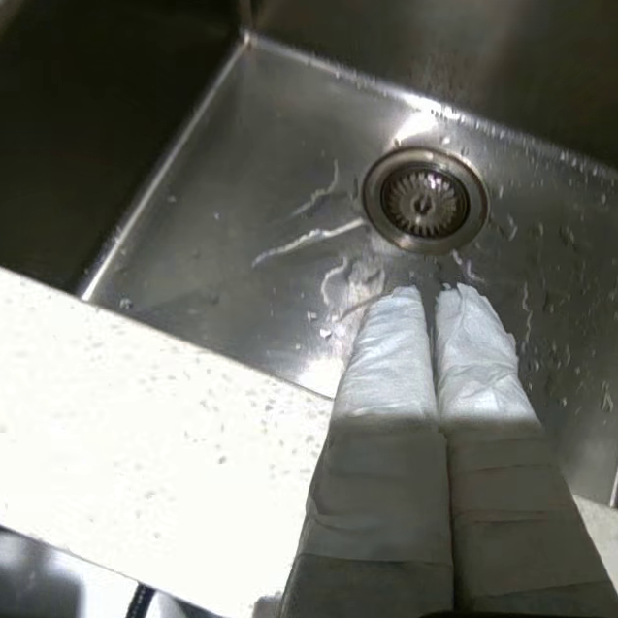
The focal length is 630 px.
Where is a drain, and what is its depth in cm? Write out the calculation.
Pixel: (424, 200)
Endpoints: (363, 194), (486, 207)
Span in pixels = sqrt((486 - 363)^2 + (207 - 194)^2) = 124 px
Real span ≈ 11.9 cm
Depth = focal length * real span / span in pixels = 630 * 11.9 / 124 = 60.5 cm
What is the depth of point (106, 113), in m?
0.482
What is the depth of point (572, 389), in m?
0.529
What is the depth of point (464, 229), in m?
0.586
